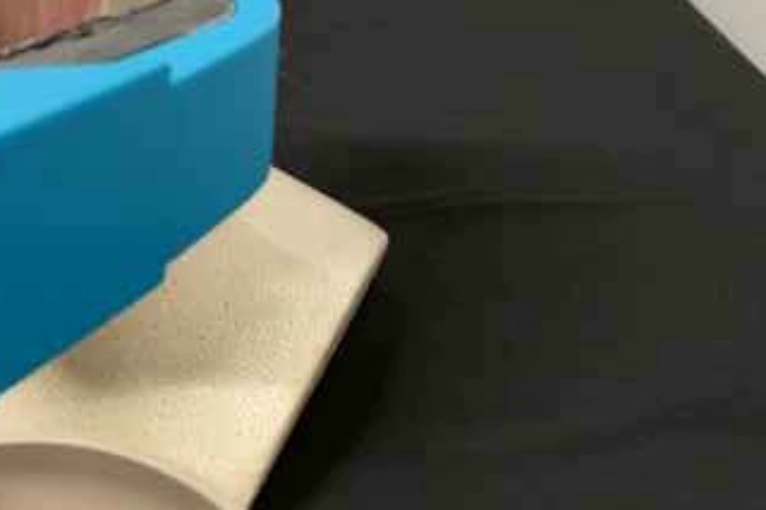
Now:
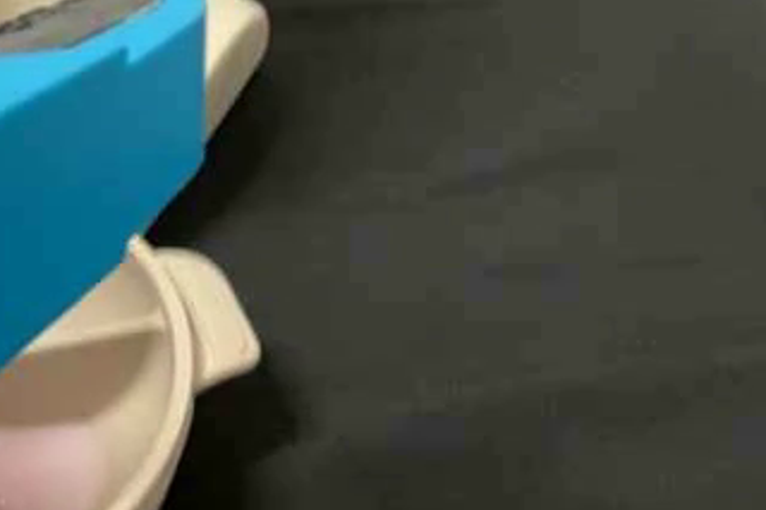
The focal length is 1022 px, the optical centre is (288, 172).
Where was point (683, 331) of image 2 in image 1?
out of view
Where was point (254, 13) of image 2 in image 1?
[371, 245]
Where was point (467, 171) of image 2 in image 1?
[603, 422]
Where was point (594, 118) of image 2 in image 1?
[735, 360]
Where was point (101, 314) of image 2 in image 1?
out of view
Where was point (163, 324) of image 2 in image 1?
out of view
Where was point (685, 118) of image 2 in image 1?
out of view
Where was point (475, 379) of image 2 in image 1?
out of view
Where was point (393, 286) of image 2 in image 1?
out of view
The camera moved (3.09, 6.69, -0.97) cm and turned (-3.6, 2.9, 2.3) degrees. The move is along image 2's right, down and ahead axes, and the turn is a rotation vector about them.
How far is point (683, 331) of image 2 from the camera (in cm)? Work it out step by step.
Same point in image 1: out of view, so can't triangulate
Depth: about 35.0 cm
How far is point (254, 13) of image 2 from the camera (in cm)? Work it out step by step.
Same point in image 1: (371, 245)
Lens distortion: small
Without the rotation = (371, 245) rotated by (3.6, -2.9, -2.3) degrees = (321, 178)
Shift in y = 178 - 13 = 165 px
Pixels from centre = 178 - 172 = 6 px
Depth = (focal length * move down - pixels from centre * move ahead) / shift = (1022 * 6.69 - 6 * (-0.97)) / 165 = (6837.18 - (-5.82)) / 165 = 6843 / 165 = 41.5 cm
